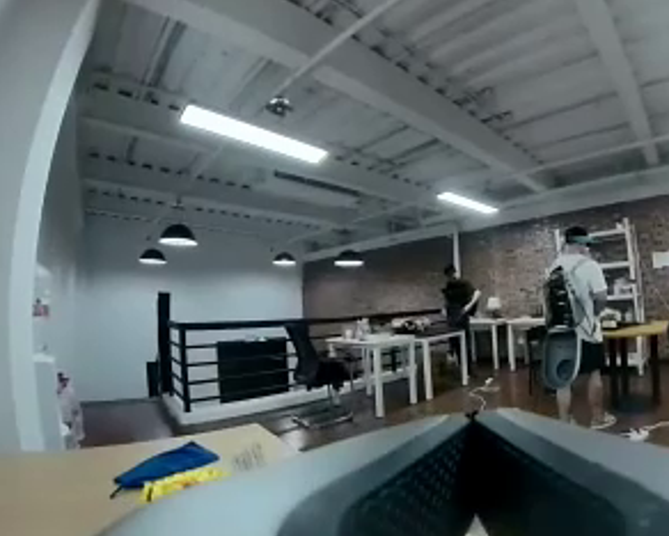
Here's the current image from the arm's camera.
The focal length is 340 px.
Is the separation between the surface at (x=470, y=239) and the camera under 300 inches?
Yes
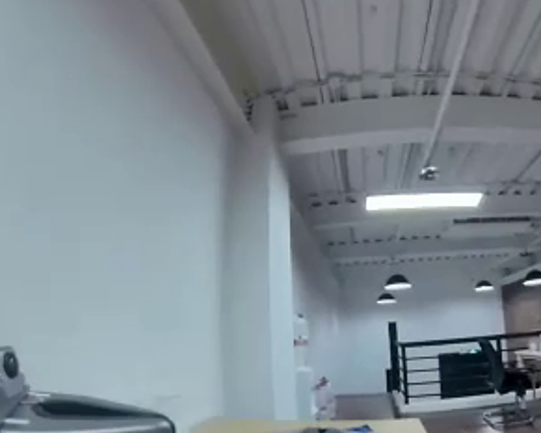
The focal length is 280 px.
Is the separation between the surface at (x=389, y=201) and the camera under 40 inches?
No
